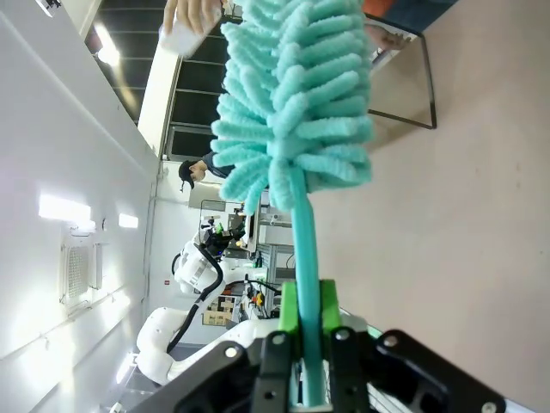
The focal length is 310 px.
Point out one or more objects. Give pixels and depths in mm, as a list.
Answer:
- teal duster [292,103]: 118 mm

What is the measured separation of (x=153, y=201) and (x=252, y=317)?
3.824 m

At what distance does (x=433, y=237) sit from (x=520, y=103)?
0.254 metres

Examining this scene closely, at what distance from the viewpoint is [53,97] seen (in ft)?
6.811

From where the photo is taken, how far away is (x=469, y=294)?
0.361 m

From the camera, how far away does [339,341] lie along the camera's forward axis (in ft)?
0.322

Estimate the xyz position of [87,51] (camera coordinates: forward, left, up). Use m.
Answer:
(2.477, 1.823, 1.648)

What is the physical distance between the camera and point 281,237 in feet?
10.922

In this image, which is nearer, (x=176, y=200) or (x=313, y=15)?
(x=313, y=15)

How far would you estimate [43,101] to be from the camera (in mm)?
1929

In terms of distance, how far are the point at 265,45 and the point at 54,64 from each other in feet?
9.201

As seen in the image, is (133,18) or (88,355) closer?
(88,355)

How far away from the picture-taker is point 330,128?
119 millimetres

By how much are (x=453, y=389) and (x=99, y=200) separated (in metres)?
3.968

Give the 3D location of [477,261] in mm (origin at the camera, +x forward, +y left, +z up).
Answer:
(355, -282, -63)

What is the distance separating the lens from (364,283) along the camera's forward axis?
0.678 metres

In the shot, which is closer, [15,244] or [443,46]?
[443,46]

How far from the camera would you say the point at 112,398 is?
11.584ft
